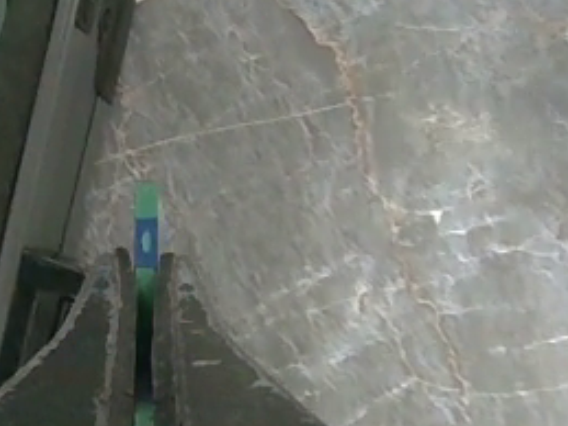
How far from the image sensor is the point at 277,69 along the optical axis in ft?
0.851

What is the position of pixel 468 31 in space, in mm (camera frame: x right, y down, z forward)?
(48, -48, 255)

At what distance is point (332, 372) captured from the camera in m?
0.255

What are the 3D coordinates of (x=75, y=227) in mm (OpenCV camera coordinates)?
(-59, 4, 263)

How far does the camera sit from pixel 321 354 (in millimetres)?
256

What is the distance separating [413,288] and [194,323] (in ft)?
0.487

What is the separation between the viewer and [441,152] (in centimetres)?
25.5

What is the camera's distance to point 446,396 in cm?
25.3

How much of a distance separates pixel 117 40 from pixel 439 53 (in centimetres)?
8.5

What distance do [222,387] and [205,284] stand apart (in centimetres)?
16.6

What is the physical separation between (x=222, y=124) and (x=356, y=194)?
4.1cm

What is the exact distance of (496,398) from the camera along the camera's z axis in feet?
0.825

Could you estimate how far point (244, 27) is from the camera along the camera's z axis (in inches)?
10.26

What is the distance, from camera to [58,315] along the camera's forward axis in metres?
0.216

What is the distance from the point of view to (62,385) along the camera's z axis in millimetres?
92

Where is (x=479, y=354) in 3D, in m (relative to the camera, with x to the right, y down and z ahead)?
(0.049, 0.036, 0.252)

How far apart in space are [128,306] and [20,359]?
0.345 feet

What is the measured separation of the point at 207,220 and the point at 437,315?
0.213 ft
